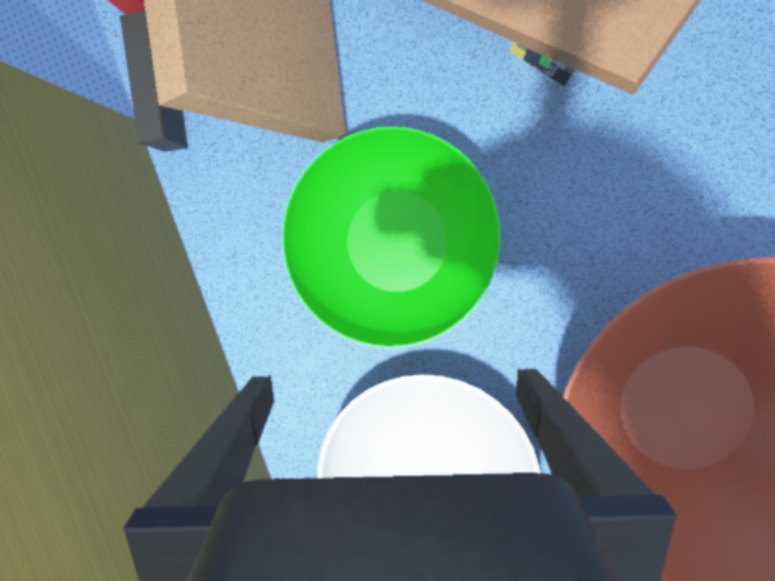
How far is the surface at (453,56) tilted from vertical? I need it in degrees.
90
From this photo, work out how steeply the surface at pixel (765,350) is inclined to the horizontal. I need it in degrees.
49
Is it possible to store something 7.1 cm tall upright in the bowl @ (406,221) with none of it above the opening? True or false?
false
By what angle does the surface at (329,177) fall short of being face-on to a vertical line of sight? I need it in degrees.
60
